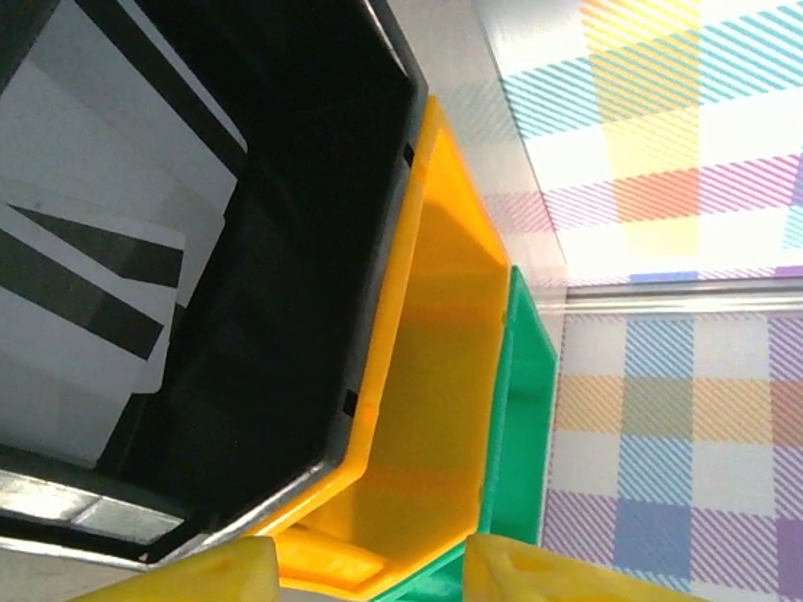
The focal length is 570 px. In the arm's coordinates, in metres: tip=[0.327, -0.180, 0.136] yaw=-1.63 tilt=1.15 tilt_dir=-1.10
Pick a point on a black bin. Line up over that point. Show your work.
Black bin: pixel (302, 218)
Spot straight below the gripper: (65, 511)
Error right in the image ≈ 0.079 m
Error up in the image ≈ 0.083 m
Image right, in the arm's axes = (cos(yaw), sin(yaw)) = (cos(-1.63), sin(-1.63)) = (-0.059, -0.998)
Image up, in the arm's axes = (-sin(yaw), cos(yaw)) = (0.998, -0.059)
Move = error right × image right + error up × image up = 0.079 × (-0.059, -0.998) + 0.083 × (0.998, -0.059) = (0.078, -0.084) m
Target = tip + move = (0.327, -0.180) + (0.078, -0.084) = (0.405, -0.264) m
Length of the move = √(0.078² + (-0.084)²) = 0.115 m
Lined up already (within 0.02 m)? 0.115 ≥ 0.02, so no
